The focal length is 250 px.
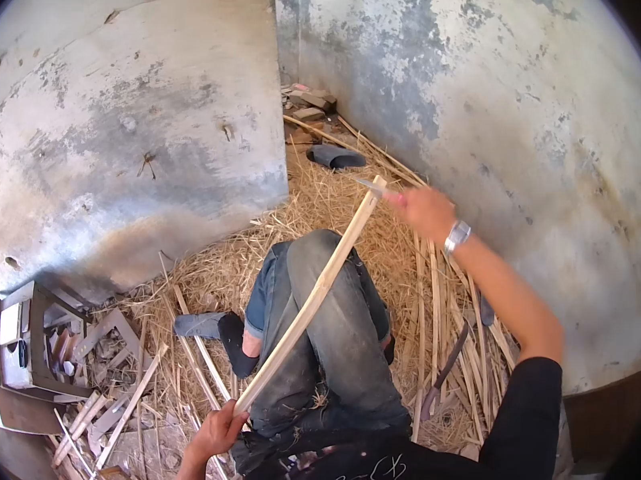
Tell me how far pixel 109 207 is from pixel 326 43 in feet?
5.293

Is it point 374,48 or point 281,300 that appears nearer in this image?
point 281,300

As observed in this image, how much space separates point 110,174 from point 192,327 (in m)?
0.602

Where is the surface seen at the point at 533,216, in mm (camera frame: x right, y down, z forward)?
(777, -85, 647)

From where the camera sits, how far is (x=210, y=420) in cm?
32.2

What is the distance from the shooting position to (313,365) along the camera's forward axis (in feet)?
1.572

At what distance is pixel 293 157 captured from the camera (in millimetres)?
1178

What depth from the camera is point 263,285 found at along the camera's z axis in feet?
1.869

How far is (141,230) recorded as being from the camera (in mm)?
729

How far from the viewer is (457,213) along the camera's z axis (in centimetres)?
106.4

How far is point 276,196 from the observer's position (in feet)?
3.153

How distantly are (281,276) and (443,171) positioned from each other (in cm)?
94.2

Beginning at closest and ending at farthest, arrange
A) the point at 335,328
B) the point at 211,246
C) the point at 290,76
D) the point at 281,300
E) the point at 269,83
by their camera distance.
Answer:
the point at 335,328
the point at 281,300
the point at 269,83
the point at 211,246
the point at 290,76

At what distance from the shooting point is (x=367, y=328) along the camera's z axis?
17.14 inches

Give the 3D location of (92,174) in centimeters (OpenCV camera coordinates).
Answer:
(-64.5, -18.9, 45.9)

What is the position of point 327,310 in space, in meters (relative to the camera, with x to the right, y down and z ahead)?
(0.013, 0.121, 0.416)

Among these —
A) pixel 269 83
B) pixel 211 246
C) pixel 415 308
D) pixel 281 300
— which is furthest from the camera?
pixel 211 246

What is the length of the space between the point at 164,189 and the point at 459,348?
3.927 feet

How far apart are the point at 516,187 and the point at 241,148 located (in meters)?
0.987

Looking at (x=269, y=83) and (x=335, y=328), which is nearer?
(x=335, y=328)

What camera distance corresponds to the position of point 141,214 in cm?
67.8

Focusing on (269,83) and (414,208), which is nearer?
(414,208)

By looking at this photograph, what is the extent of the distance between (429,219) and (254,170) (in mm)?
631
